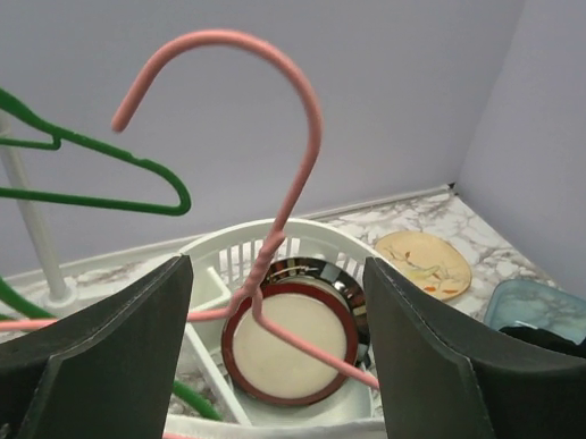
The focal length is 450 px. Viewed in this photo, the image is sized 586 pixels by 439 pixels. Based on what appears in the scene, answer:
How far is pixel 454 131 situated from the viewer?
3.564 ft

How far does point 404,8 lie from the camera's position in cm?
81.7

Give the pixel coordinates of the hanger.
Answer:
(216,38)

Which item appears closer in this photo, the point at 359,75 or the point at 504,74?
the point at 359,75

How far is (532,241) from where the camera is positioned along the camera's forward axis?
1.04 metres

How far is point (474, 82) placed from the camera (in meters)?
1.01

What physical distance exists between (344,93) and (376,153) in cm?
19.4

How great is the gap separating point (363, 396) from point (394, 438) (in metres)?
0.56

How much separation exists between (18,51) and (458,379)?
73.7 cm

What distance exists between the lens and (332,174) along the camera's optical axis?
1.01 m

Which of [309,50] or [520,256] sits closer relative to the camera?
[309,50]

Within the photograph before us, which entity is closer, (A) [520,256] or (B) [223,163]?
(B) [223,163]

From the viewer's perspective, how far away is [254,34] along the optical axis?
2.417 feet

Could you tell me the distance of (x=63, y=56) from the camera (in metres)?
0.64

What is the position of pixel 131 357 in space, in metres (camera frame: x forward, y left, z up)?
(0.095, 0.034, -0.029)

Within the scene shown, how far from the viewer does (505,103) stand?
3.366 feet

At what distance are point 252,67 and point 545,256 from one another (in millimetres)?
779

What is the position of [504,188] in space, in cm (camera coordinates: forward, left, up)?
(108.1, -51.9, 7.6)
